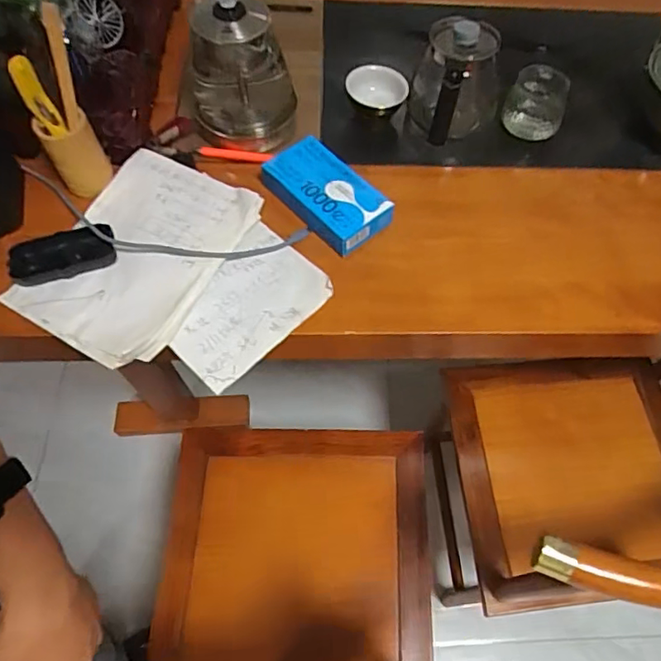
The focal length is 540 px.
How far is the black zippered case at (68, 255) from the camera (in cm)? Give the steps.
Opposite edges: (7, 267), (112, 244)
True size ≈ 12.3 cm
Apparent size = √((112 - 7)² + (267 - 244)²) = 107 px
Depth = focal length · true size / apparent size = 540 · 12.3 / 107 = 62.1 cm
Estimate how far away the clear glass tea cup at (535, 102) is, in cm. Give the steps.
Opposite edges: (550, 65), (523, 141)
True size ≈ 11.6 cm
Apparent size = √((550 - 523)² + (141 - 65)²) = 81 px
Depth = focal length · true size / apparent size = 540 · 11.6 / 81 = 77.3 cm
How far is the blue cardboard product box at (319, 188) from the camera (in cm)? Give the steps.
Opposite edges: (276, 154), (375, 235)
True size ≈ 16.2 cm
Apparent size = √((375 - 276)² + (235 - 154)²) = 128 px
Depth = focal length · true size / apparent size = 540 · 16.2 / 128 = 68.3 cm
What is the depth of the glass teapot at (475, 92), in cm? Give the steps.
Opposite edges: (454, 16), (454, 140)
True size ≈ 16.9 cm
Apparent size = 140 - 16 = 124 px
Depth = focal length · true size / apparent size = 540 · 16.9 / 124 = 73.6 cm
